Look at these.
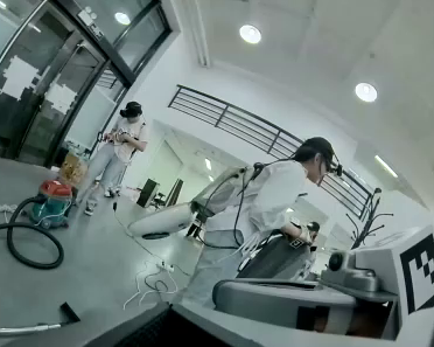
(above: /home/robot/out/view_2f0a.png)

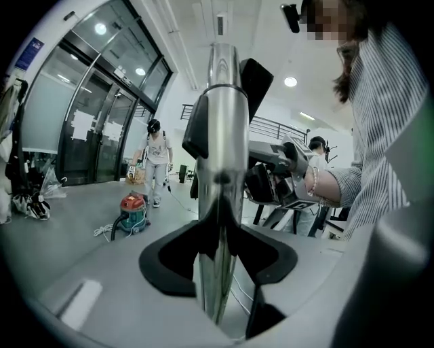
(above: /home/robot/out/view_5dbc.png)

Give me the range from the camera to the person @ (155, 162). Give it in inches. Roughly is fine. 67 inches
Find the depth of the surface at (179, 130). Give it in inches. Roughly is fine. 176 inches
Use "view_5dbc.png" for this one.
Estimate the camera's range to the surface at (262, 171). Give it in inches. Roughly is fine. 8 inches
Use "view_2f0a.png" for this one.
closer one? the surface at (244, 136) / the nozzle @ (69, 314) The nozzle @ (69, 314)
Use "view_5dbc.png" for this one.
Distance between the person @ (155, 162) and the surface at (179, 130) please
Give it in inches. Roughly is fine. 132 inches
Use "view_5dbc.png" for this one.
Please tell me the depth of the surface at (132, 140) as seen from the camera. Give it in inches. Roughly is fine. 101 inches
